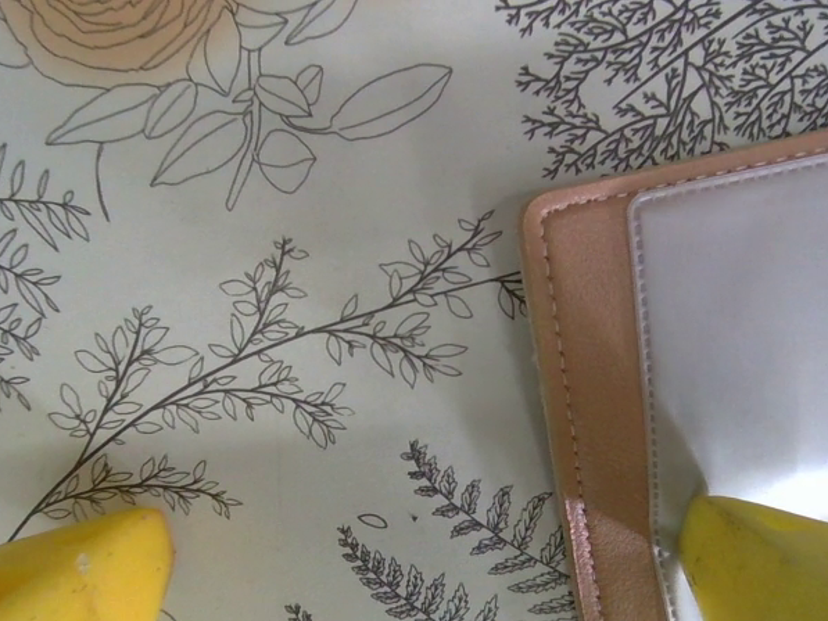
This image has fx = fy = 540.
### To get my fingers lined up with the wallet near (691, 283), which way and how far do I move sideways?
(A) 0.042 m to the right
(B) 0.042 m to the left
(A)

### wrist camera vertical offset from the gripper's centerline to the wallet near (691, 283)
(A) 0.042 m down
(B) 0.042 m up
(B)

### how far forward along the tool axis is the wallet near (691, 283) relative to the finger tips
0.011 m

